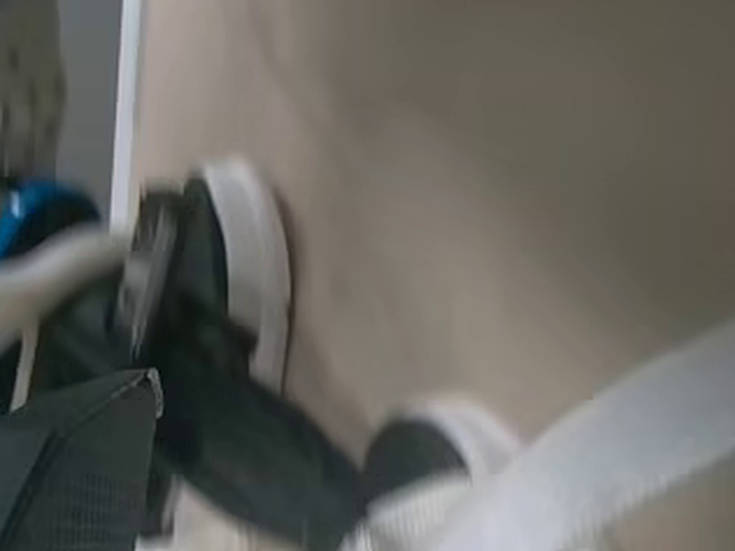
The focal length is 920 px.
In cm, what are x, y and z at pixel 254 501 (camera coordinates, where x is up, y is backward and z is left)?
(-5.7, -22.6, 2.8)

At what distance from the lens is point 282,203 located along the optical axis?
35.7cm

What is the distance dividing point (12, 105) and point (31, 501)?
0.245 m

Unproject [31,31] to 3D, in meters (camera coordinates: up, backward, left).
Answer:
(0.076, -0.293, 0.105)

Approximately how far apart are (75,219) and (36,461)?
20.7 cm

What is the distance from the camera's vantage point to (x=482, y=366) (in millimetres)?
217

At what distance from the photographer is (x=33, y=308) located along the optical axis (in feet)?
0.744

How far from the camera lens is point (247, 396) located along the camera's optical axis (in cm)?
23.7

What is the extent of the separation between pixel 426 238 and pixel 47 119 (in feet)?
0.466

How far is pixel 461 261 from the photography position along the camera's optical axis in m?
0.228

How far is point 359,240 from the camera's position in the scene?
0.290 m

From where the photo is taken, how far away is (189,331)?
25.1 centimetres

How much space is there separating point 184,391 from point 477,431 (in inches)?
3.07

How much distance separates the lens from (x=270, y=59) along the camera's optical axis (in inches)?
14.75

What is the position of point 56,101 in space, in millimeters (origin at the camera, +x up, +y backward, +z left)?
(58, -315, 104)

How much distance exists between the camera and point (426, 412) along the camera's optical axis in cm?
21.3

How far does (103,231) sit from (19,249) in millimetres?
24

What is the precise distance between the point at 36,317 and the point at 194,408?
45 mm
